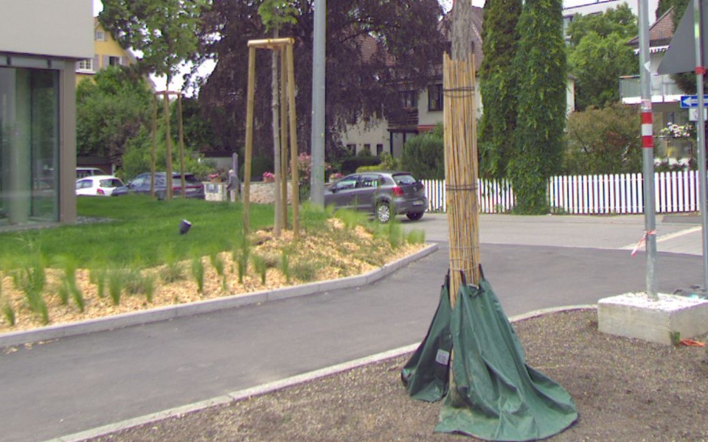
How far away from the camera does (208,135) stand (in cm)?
4470

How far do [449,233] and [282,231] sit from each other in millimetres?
7680

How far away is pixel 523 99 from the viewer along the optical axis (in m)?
20.6

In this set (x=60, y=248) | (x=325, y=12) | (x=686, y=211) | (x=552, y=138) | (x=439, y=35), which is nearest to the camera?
(x=60, y=248)

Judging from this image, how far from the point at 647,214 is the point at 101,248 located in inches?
594

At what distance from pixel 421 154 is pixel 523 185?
3.86 m

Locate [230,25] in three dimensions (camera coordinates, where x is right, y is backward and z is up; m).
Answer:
(-6.70, -38.57, 10.14)

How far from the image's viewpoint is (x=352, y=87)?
114 ft

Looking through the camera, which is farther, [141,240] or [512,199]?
[512,199]

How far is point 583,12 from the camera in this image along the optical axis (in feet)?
240

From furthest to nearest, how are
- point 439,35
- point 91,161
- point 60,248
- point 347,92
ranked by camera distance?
point 91,161
point 439,35
point 347,92
point 60,248

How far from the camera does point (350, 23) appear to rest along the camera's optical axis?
1558 inches

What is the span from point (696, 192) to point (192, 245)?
1523cm

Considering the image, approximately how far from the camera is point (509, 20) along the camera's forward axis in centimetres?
2102

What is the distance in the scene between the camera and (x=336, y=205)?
43.3ft

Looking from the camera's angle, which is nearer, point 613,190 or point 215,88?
point 613,190

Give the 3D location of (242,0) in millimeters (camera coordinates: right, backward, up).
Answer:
(-5359, -34004, 10139)

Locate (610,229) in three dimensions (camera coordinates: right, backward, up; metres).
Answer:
(5.50, -15.96, -0.16)

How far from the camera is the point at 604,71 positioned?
57.7 meters

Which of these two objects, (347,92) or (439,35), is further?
(439,35)

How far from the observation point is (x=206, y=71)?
38893 millimetres

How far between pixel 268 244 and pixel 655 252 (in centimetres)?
654

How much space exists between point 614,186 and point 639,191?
625 mm
